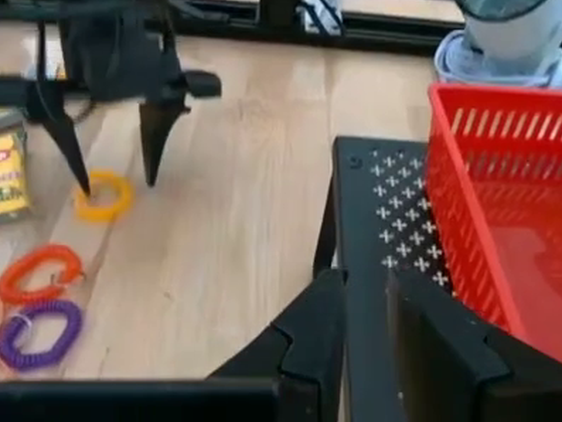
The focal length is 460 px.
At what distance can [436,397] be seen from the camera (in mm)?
72

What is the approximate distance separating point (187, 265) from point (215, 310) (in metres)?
0.048

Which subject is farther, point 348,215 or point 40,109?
point 40,109

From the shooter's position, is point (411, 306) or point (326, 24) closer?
point (411, 306)

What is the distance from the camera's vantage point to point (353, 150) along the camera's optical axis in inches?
10.63

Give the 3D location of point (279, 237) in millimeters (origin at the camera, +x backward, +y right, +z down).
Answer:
(-399, 0, 22)

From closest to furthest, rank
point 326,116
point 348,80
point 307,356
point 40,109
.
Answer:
point 307,356, point 40,109, point 326,116, point 348,80

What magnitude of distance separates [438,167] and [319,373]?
175 mm

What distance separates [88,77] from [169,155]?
0.436 feet

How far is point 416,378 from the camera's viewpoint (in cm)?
8.2

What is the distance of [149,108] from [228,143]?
0.311 feet

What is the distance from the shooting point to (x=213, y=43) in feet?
1.967

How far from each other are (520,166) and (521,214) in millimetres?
28

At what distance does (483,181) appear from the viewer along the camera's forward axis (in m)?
0.253

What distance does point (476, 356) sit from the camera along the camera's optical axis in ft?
0.204

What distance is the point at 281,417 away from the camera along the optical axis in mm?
35

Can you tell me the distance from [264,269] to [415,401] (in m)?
0.296

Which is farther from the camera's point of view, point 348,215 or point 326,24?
point 326,24

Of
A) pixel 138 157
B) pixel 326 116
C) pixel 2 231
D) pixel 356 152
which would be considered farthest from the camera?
pixel 326 116

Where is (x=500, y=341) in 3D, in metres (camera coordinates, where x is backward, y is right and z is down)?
(-0.066, 0.033, 0.020)

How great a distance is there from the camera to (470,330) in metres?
0.070

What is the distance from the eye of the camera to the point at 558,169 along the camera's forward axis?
0.249 m

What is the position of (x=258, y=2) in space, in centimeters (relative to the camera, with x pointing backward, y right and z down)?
(-59.6, -2.9, -27.1)
